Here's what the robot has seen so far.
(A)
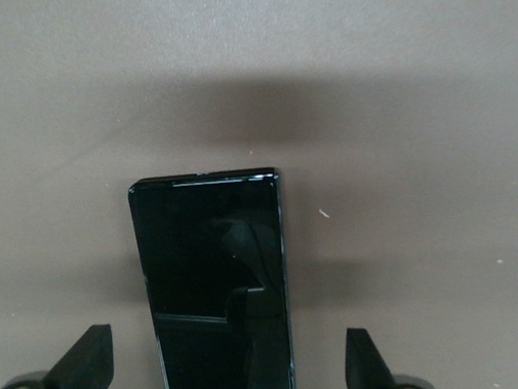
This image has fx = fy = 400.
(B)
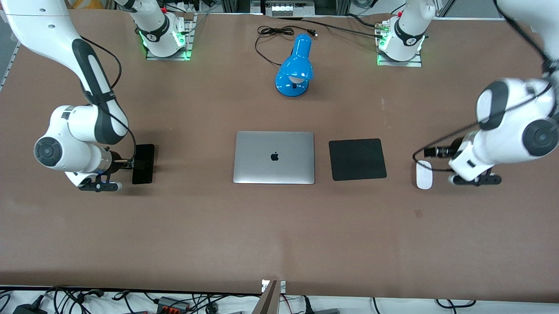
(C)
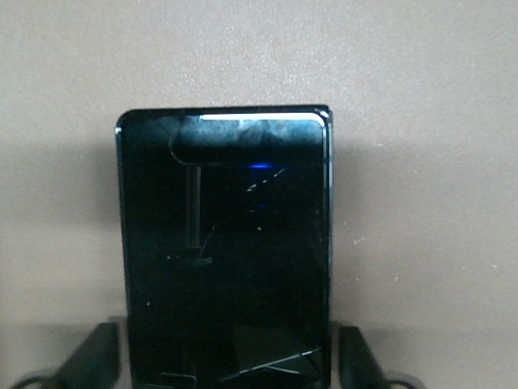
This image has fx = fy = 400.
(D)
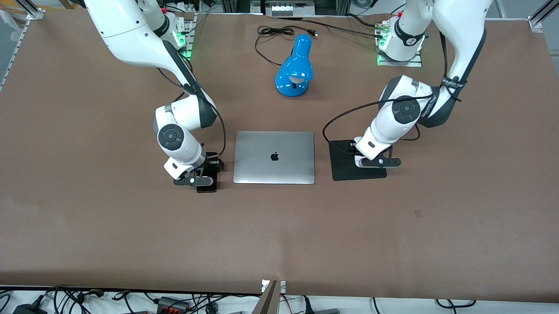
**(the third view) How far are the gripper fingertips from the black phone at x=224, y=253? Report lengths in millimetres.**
49

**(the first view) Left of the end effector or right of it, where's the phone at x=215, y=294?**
left

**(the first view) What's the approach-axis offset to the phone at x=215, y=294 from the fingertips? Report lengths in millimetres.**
36

